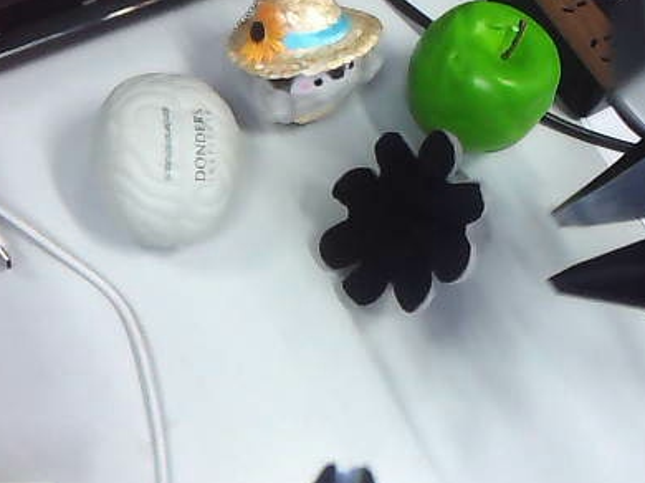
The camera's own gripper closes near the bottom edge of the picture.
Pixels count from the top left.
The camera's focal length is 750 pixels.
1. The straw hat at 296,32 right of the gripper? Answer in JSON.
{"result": false}
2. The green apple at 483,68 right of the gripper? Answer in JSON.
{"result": true}
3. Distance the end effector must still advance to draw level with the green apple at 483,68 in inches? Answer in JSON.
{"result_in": 11.5}
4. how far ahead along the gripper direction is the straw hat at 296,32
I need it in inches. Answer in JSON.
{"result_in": 10.6}
